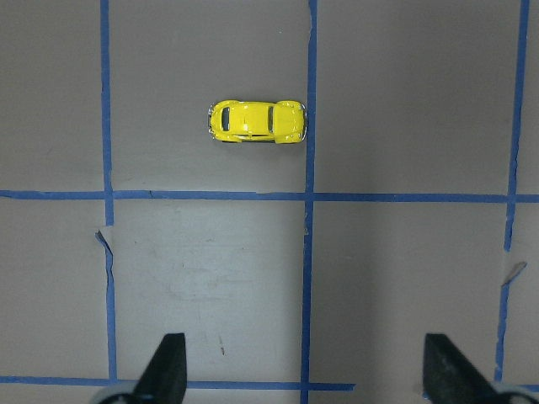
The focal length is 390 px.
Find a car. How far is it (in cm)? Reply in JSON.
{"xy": [237, 121], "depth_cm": 43.0}
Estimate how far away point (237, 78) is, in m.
0.458
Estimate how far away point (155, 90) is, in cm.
46.0
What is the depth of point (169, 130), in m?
0.465
